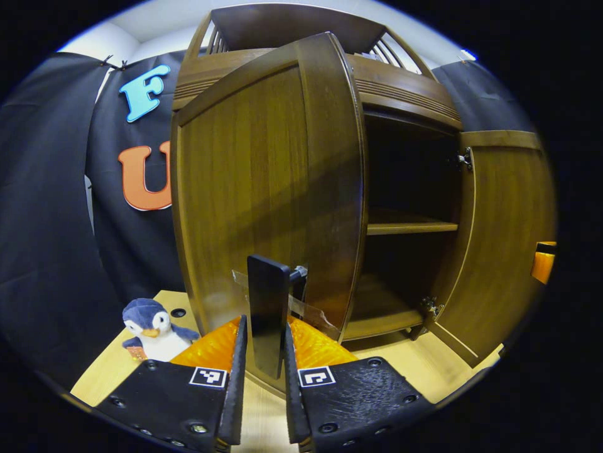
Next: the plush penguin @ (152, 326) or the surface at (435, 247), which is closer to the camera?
the plush penguin @ (152, 326)
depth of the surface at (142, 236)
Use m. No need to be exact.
0.60 metres
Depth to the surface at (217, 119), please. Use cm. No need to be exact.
17 centimetres
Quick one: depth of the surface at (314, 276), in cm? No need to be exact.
14 centimetres
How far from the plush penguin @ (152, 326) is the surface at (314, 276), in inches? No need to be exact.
14 inches
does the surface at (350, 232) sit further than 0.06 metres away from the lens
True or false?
true
